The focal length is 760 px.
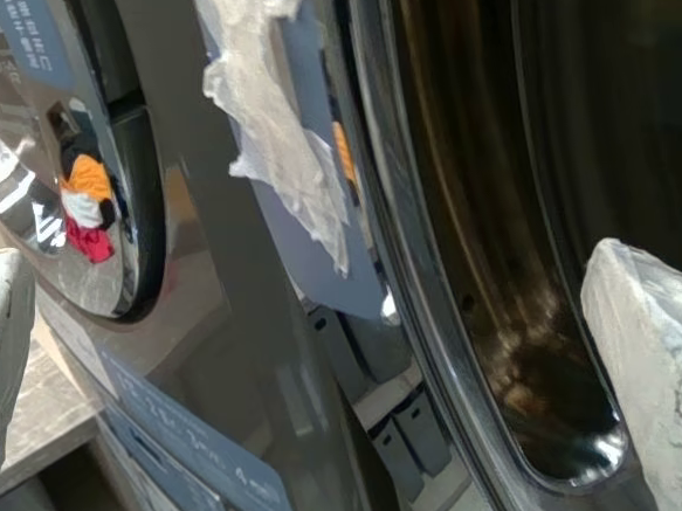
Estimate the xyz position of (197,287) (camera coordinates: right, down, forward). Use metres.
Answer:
(-0.083, 0.018, 0.435)

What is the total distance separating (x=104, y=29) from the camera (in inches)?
13.71

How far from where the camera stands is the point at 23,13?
1.153ft

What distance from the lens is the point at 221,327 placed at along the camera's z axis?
44.2 centimetres

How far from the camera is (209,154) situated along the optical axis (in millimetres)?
364

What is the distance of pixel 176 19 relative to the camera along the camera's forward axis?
32.6 cm

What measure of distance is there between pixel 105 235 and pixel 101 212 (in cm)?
3.0

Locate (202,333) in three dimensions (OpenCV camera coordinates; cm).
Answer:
(-8.5, 4.8, 46.6)

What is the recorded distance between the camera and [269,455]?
1.631ft

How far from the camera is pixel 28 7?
34.8cm

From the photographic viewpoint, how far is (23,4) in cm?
34.8

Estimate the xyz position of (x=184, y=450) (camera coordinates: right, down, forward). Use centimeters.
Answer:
(-13.5, 16.8, 64.6)

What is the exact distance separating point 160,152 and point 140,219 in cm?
6.4

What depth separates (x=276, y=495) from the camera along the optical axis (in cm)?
52.3

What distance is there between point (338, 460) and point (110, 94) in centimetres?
25.2
